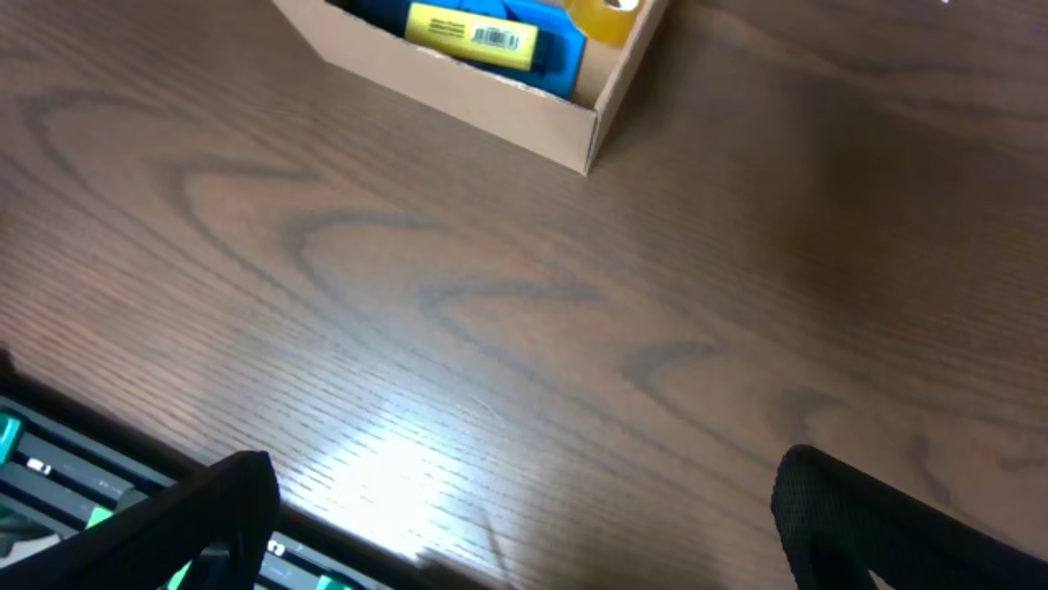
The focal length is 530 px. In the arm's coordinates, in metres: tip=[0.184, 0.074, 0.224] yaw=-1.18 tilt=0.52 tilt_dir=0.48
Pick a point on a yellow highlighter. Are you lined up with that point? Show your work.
Yellow highlighter: pixel (475, 38)
Spot straight below the gripper: (540, 383)
Offset right in the image ≈ -0.037 m
Offset up in the image ≈ 0.198 m
Image right, in the arm's axes = (cos(yaw), sin(yaw)) = (cos(-1.18), sin(-1.18)) = (0.381, -0.925)
Image up, in the arm's axes = (-sin(yaw), cos(yaw)) = (0.925, 0.381)
Move = offset right × image right + offset up × image up = -0.037 × (0.381, -0.925) + 0.198 × (0.925, 0.381) = (0.169, 0.110) m
Goal = tip + move = (0.184, 0.074) + (0.169, 0.110) = (0.353, 0.184) m
Distance to move = √(0.169² + 0.110²) = 0.202 m
Lined up (within 0.02 m)? 0.202 ≥ 0.02, so no
